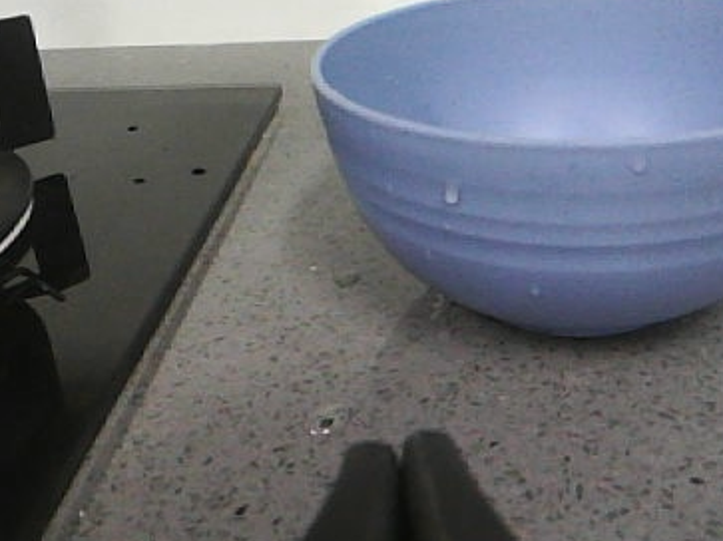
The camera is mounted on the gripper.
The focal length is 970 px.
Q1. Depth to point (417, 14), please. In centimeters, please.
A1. 31.5

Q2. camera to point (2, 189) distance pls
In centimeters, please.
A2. 36.1

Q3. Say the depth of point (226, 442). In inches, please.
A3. 9.6

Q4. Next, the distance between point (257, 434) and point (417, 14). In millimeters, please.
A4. 149

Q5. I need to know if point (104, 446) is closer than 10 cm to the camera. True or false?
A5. false

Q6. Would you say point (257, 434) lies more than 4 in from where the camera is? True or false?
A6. true

